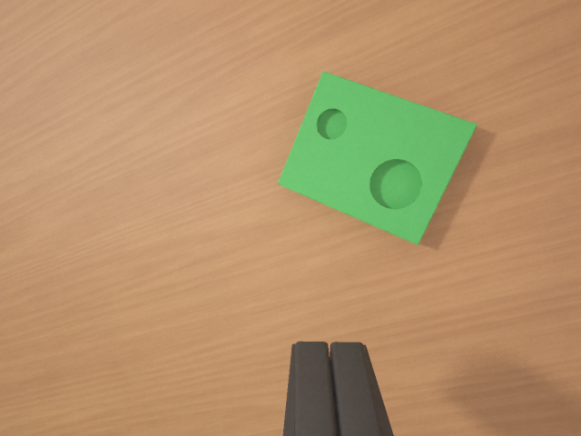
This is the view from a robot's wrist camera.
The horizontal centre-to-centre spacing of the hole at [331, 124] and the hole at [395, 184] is 1.5 inches.
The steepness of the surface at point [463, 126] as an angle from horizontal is 1°.
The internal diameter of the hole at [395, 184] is 0.8 inches.
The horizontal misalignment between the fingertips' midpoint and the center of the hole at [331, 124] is 3.4 inches.
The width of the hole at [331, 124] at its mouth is 0.5 inches.
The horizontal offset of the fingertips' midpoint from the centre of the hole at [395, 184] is 2.5 inches.
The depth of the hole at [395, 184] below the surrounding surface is 0.2 inches.
